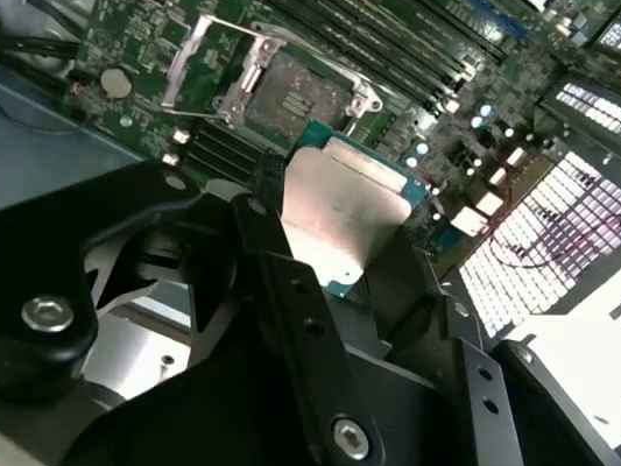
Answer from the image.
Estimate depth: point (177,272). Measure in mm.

104

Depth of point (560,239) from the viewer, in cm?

27.2

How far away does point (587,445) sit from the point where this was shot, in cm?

8.6

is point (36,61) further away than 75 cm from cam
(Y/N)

N

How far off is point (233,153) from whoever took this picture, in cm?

33.9

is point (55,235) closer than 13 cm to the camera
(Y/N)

Y

